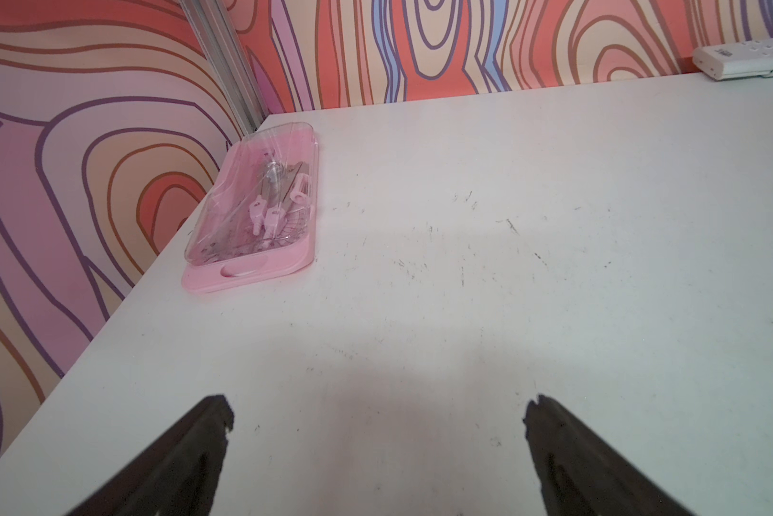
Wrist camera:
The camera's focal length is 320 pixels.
Measured left/right from the fingertips, the white remote sits 34.7 cm right.
In the gripper frame, the vertical correction needed to align with the white remote is 8.6 cm up.
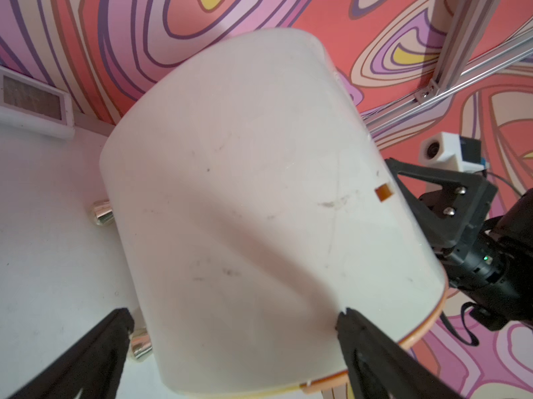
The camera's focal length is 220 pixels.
Measured left/right from the fingertips, the white remote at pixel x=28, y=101 sits 18.9 cm left.
In the gripper frame, the vertical correction needed to align with the white remote is 6.7 cm up.
